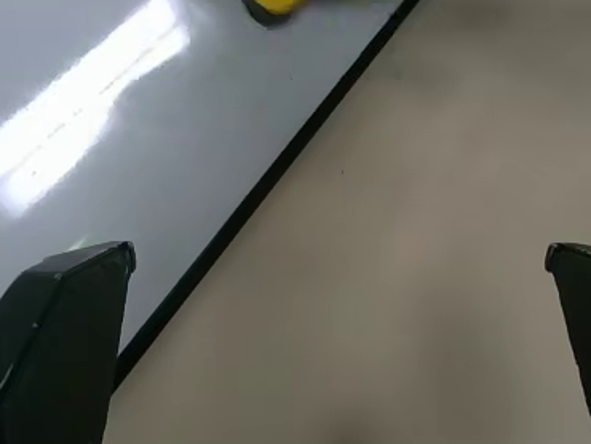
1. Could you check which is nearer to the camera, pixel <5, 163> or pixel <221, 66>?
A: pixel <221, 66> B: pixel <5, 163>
B: pixel <5, 163>
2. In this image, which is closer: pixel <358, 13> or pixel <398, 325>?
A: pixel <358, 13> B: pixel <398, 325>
B: pixel <398, 325>
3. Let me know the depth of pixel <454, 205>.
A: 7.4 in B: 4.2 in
A: 7.4 in
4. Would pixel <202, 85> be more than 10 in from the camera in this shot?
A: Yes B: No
B: No
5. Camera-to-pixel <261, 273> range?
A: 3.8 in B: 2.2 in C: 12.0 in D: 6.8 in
D: 6.8 in
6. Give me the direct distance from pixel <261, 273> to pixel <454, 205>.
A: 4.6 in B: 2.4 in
B: 2.4 in
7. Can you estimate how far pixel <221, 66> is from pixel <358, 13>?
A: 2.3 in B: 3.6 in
A: 2.3 in
